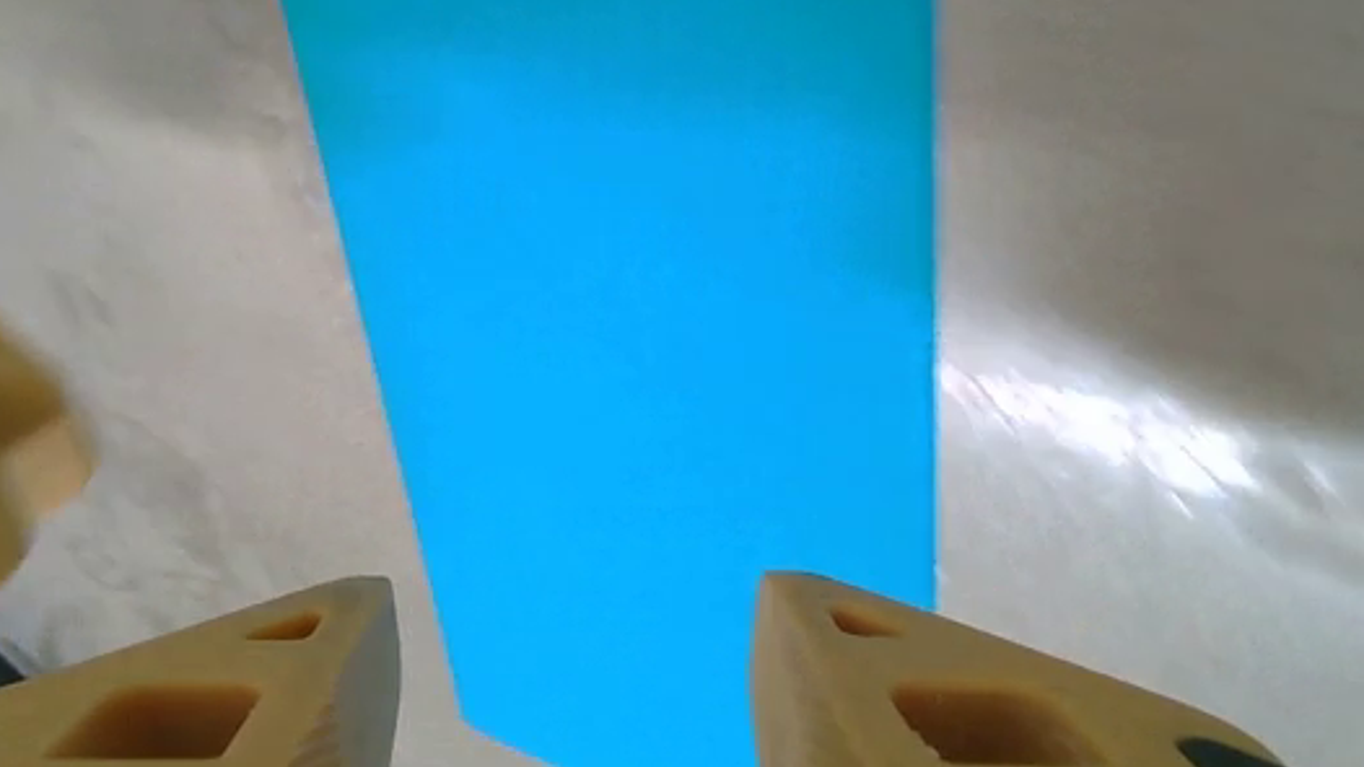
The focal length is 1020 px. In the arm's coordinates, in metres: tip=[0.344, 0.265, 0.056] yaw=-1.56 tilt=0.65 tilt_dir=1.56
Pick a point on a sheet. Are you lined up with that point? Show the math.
Sheet: at (631, 156)
Where the gripper would land, going straight down: (809, 392)
Offset right in the picture ≈ -0.027 m
Offset up in the picture ≈ 0.025 m
Picture right, in the arm's axes = (cos(yaw), sin(yaw)) = (cos(-1.56), sin(-1.56)) = (0.011, -1.000)
Picture up, in the arm's axes = (-sin(yaw), cos(yaw)) = (1.000, 0.011)
Move = offset right × picture right + offset up × picture up = -0.027 × (0.011, -1.000) + 0.025 × (1.000, 0.011) = (0.025, 0.027) m
Target = tip + move = (0.344, 0.265) + (0.025, 0.027) = (0.369, 0.292) m
Distance to move = √(0.025² + 0.027²) = 0.037 m
Lined up (within 0.02 m)? 0.037 ≥ 0.02, so no
